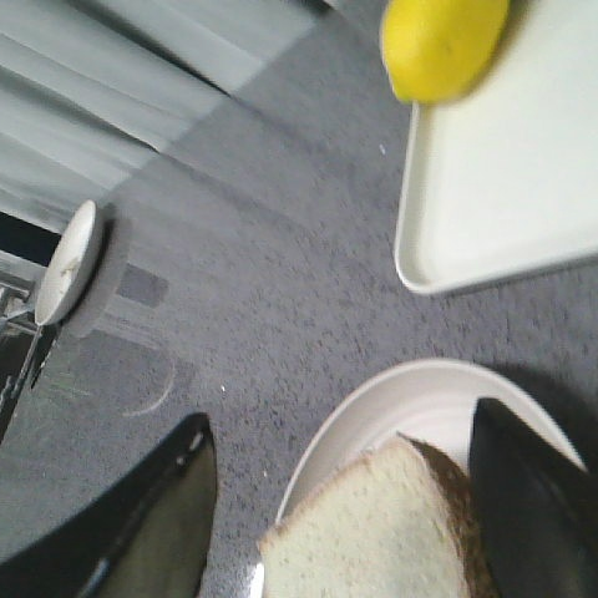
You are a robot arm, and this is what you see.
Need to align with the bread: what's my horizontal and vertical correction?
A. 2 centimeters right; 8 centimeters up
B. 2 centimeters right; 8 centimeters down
B
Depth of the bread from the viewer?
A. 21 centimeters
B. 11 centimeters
A
